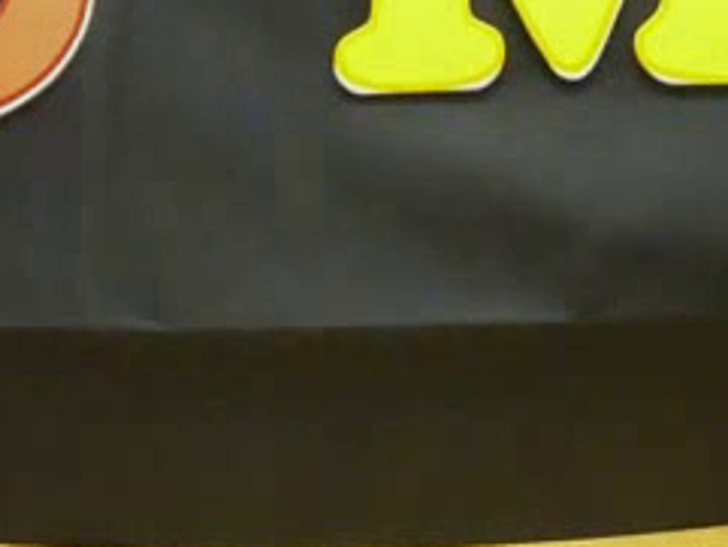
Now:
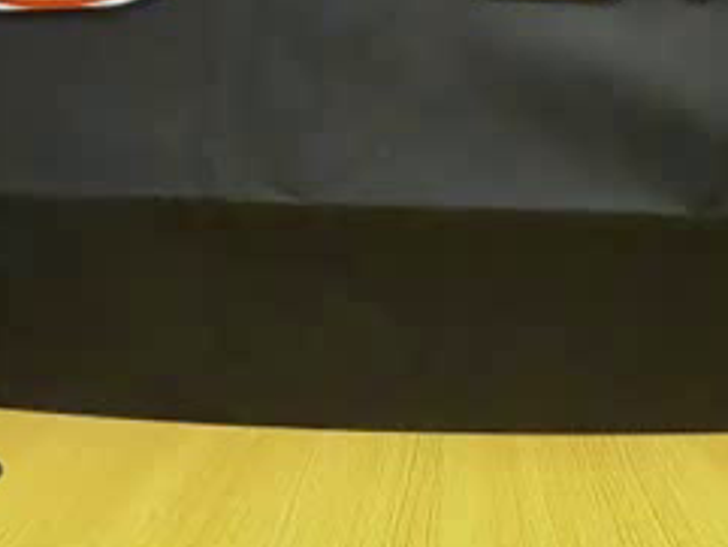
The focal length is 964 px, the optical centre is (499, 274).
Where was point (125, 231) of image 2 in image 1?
out of view
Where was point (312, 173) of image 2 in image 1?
[179, 294]
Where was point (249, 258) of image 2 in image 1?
[122, 383]
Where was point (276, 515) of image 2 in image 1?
out of view
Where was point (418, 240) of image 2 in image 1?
[292, 358]
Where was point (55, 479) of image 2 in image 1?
out of view
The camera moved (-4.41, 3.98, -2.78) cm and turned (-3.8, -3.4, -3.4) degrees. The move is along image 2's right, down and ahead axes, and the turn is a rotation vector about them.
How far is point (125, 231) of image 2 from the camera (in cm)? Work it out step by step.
Match in image 1: out of view, so can't triangulate
Estimated depth ≈ 62.9 cm
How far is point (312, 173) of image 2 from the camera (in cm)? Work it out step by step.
Match in image 1: (179, 294)
Lens distortion: too large to triangulate
Estimated depth ≈ 63.3 cm
